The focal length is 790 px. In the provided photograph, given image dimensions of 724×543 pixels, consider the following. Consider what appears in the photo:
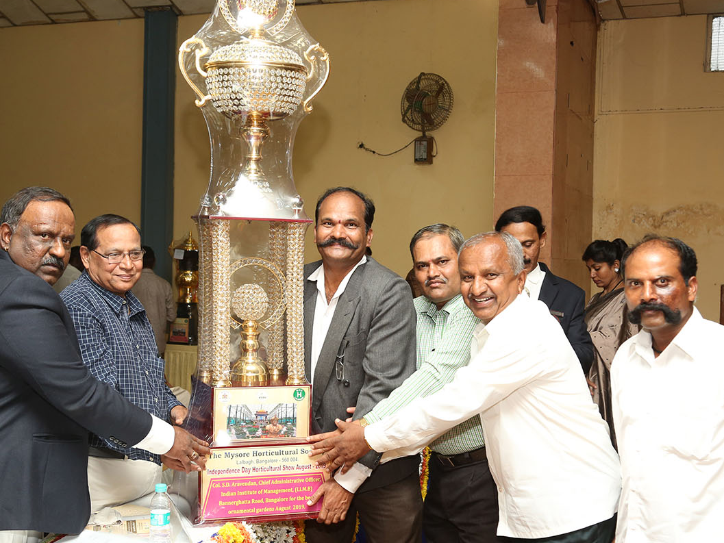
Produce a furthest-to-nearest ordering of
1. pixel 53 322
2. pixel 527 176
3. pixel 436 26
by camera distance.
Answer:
1. pixel 436 26
2. pixel 527 176
3. pixel 53 322

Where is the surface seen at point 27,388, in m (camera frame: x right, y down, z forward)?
(-0.86, 0.30, 1.99)

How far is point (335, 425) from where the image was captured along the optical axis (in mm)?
2528

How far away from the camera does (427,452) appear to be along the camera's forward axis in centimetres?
349

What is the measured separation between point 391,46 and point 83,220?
3.58m

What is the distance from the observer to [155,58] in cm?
779

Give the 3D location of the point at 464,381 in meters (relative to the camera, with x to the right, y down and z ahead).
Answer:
(0.30, 0.32, 2.32)

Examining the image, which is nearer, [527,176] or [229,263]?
[229,263]

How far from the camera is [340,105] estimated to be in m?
7.56

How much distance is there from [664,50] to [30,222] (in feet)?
22.7

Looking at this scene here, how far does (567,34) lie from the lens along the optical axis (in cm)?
634

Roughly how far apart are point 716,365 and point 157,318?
5075 millimetres

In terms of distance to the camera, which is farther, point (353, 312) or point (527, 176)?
point (527, 176)

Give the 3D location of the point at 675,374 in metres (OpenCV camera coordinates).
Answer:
(0.80, 0.26, 2.07)

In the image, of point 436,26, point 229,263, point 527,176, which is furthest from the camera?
point 436,26

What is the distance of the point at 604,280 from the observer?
4946mm

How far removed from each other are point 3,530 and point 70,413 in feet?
1.10

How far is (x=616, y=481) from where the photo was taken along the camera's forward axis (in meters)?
2.35

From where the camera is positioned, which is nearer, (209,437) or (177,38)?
(209,437)

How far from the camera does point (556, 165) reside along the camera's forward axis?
6029 mm

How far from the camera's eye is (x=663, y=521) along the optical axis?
2.03m

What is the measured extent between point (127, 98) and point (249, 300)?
6204mm

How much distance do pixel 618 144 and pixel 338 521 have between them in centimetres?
613
